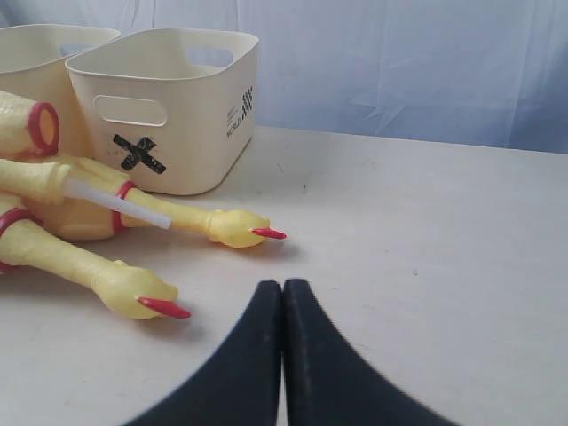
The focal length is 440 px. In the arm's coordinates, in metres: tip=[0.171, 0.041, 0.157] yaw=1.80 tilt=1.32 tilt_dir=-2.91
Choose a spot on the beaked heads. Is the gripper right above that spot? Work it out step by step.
Beaked heads: at (133, 288)
Spot straight below the gripper: below the image
Gap right in the image ≈ -0.103 m
Gap up in the image ≈ 0.143 m
Image right, in the arm's axes = (cos(yaw), sin(yaw)) = (cos(1.80), sin(1.80)) = (-0.227, 0.974)
Image up, in the arm's axes = (-sin(yaw), cos(yaw)) = (-0.974, -0.227)
Move = gap right * image right + gap up * image up = -0.103 * (-0.227, 0.974) + 0.143 * (-0.974, -0.227) = (-0.116, -0.133) m
Goal = tip + move = (0.171, 0.041) + (-0.116, -0.133) = (0.055, -0.092) m
Length of the move = sqrt((-0.116)^2 + (-0.133)^2) = 0.176 m
Lined up (within 0.02 m)? 0.176 >= 0.02, so no
